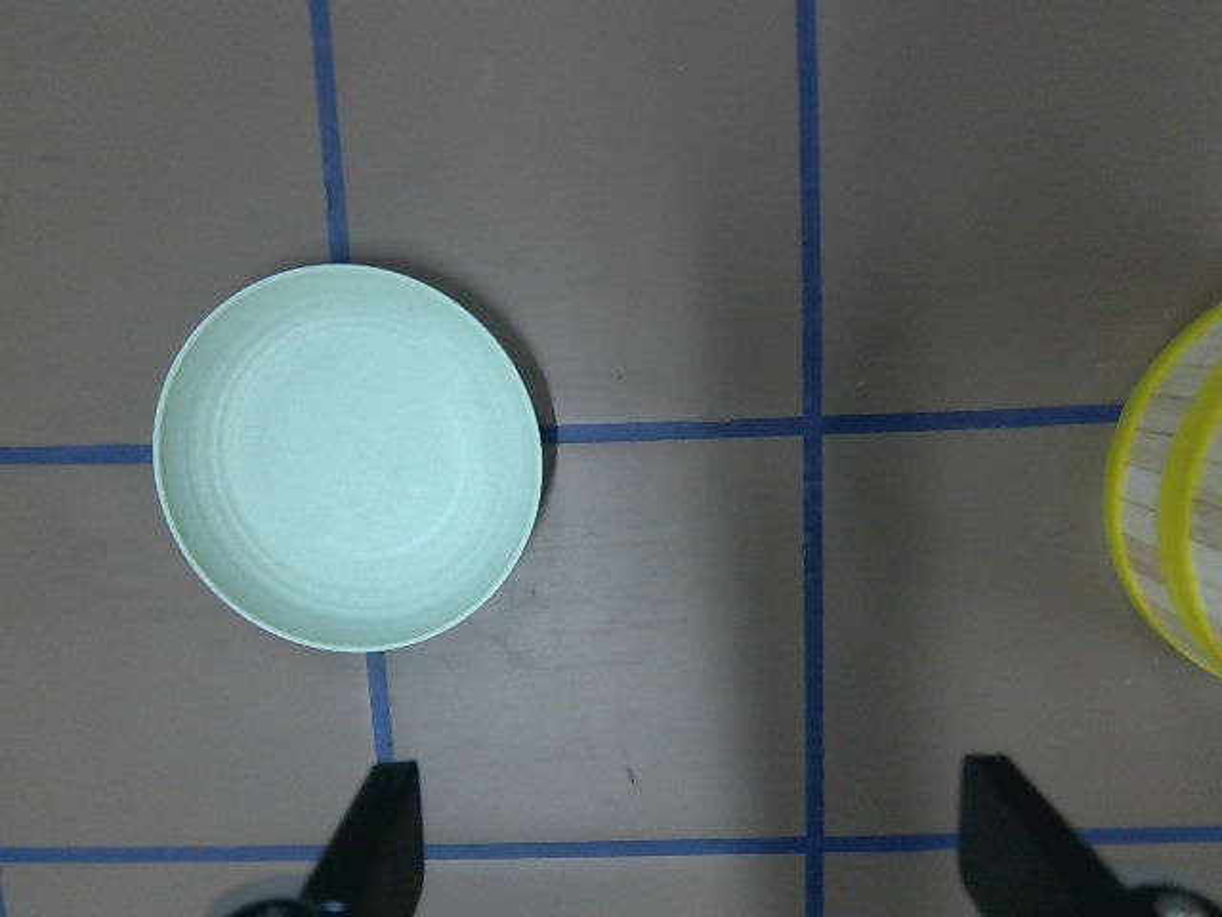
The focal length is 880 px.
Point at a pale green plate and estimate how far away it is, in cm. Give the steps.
Position in the image: (350, 453)
Edge pixels: (153, 458), (541, 458)
Apparent span = 541 - 153 = 388 px
Real span ≈ 20.0 cm
Distance from the camera = focal length × real span / apparent span = 880 × 20.0 / 388 = 45.4 cm
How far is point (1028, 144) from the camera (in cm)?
44.2
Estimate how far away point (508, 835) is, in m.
0.509
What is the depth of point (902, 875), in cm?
50.4
